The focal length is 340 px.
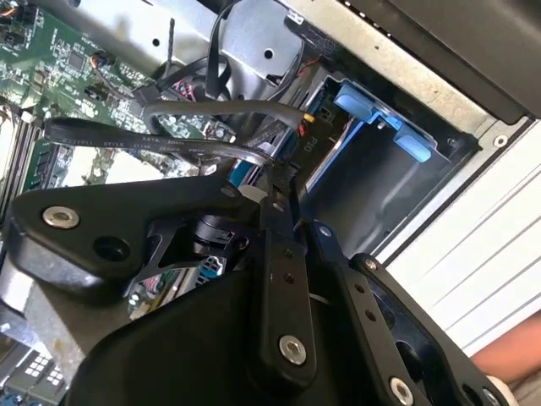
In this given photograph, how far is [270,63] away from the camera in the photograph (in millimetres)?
191

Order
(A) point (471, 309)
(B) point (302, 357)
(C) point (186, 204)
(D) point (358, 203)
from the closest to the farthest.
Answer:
1. (B) point (302, 357)
2. (C) point (186, 204)
3. (D) point (358, 203)
4. (A) point (471, 309)

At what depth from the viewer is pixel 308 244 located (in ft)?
0.389

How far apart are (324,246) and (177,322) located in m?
0.060

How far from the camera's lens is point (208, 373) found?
60mm

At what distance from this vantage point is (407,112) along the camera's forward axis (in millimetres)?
139

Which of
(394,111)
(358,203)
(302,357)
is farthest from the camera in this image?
(358,203)

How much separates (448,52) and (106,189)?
0.396 feet

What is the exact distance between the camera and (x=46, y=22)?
26.5 cm

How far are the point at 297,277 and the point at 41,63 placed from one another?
0.310 m

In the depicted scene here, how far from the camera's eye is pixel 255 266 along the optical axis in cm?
8.8

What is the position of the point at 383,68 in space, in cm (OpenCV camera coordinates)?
(4.2, -4.9, 12.3)

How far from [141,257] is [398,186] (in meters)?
0.154

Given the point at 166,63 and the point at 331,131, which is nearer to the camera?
the point at 331,131

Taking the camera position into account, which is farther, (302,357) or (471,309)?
(471,309)

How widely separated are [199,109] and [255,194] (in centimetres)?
6.4

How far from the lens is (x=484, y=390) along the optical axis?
0.080 meters

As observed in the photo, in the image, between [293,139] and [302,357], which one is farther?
[293,139]

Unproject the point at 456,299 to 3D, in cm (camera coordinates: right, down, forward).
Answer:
(21.1, 11.0, 37.5)

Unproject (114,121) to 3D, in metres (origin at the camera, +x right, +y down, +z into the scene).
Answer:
(-0.138, -0.072, 0.296)

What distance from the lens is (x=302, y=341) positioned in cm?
6.7

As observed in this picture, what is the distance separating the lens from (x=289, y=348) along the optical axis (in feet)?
0.210
